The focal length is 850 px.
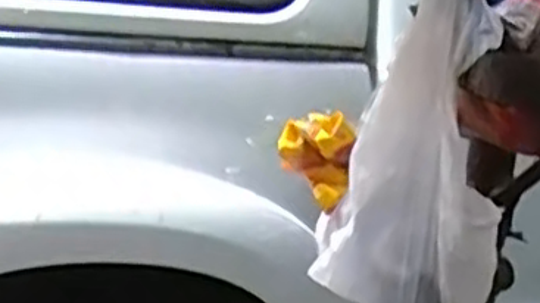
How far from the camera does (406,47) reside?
87.4cm

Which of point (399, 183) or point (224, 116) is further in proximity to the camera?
point (224, 116)

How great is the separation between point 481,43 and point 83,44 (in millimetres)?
890

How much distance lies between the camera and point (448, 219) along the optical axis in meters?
0.824

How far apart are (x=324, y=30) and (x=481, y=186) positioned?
1.928 ft

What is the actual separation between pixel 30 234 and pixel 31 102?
1.128 ft

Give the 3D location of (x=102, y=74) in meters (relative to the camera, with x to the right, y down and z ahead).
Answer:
(-0.320, -0.147, 1.613)

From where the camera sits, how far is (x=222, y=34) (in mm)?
1524

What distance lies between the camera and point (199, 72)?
161.5cm

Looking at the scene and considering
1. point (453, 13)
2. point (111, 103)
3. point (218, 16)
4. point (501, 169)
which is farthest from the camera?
point (111, 103)

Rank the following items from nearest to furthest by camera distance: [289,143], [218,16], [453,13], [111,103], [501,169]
[453,13], [289,143], [501,169], [218,16], [111,103]

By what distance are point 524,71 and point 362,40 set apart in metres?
0.795

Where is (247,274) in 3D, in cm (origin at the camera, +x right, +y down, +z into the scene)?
(-4.2, 23.1, 160.6)

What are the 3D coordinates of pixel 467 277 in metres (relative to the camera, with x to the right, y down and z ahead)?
(0.201, 0.128, 0.873)

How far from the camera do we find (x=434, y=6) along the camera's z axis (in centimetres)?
86.1

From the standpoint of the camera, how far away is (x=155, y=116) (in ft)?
5.729

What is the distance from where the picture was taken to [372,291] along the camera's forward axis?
923 mm

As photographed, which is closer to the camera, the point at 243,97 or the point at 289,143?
the point at 289,143

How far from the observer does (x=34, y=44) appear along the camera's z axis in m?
1.494

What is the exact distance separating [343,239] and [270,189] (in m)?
1.000

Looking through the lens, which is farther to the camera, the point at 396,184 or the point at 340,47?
the point at 340,47

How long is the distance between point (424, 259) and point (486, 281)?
66 mm

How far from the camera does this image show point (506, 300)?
2223mm
